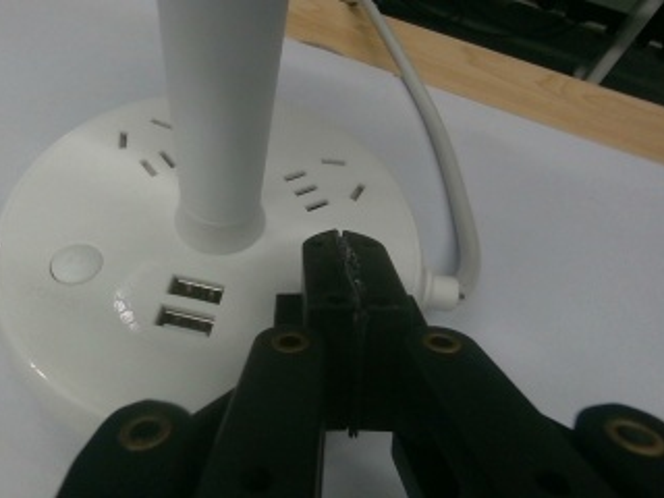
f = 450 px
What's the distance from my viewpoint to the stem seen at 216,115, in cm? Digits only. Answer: 8.5
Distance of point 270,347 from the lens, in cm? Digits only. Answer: 7.0
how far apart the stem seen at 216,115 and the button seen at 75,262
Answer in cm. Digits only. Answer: 5.6
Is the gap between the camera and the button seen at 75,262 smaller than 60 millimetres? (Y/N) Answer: N
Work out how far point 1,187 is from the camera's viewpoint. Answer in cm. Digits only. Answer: 14.8
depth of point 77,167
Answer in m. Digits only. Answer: 0.124
